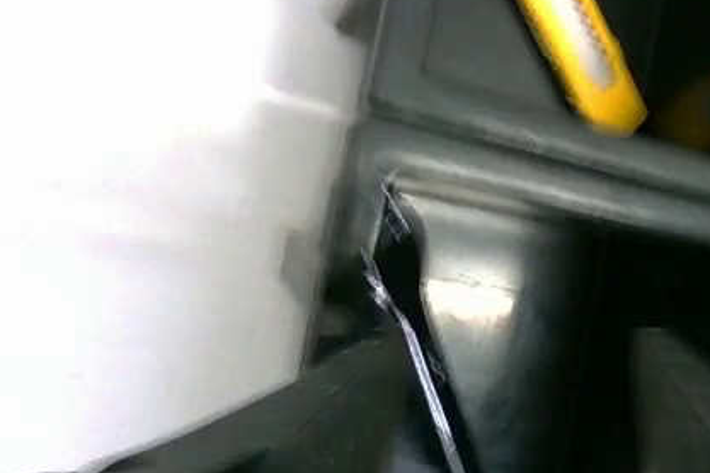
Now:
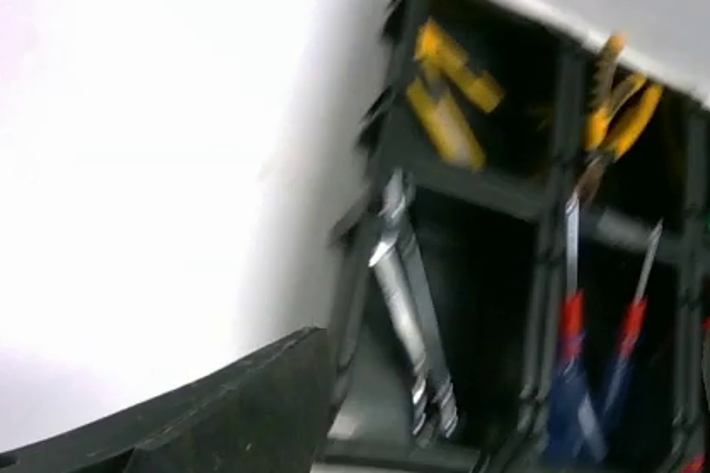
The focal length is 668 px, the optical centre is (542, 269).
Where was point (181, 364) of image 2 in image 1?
out of view
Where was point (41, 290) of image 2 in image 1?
out of view
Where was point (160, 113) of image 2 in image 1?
out of view
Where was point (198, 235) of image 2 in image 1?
out of view
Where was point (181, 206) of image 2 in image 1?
out of view
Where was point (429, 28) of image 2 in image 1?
out of view
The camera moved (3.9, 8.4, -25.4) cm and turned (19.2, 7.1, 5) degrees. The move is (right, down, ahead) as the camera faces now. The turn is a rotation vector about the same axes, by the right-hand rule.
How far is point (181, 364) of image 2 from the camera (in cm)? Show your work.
In image 1: out of view, so can't triangulate
Estimated depth ≈ 36.6 cm
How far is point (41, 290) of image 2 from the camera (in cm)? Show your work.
In image 1: out of view, so can't triangulate
Estimated depth ≈ 33.9 cm
